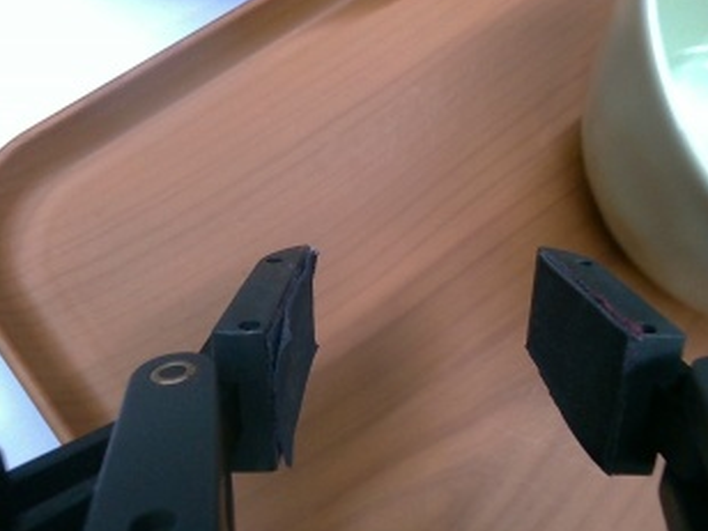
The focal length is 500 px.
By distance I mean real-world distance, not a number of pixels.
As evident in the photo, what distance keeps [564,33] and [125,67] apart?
0.143 m

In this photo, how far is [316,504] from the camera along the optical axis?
0.128m

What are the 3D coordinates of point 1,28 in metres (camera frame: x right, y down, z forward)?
(-0.106, -0.071, 0.153)

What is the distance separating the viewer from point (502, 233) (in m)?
0.148

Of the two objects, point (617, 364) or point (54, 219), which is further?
point (54, 219)

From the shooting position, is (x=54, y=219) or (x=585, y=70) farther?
(x=585, y=70)

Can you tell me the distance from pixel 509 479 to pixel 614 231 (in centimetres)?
7.3

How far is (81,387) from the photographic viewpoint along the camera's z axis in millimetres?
130

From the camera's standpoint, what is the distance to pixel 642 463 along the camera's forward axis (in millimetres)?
74

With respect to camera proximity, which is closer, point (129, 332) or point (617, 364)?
point (617, 364)

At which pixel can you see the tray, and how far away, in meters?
(173, 159), 0.146 meters

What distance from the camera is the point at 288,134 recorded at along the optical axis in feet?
0.494

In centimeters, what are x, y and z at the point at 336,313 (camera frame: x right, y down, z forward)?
(-0.5, 1.3, 13.9)

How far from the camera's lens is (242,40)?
15.2 centimetres

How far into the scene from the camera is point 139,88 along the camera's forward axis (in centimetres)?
14.3

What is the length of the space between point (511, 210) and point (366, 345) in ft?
0.198

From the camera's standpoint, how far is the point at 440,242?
0.146 metres

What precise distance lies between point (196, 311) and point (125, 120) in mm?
60
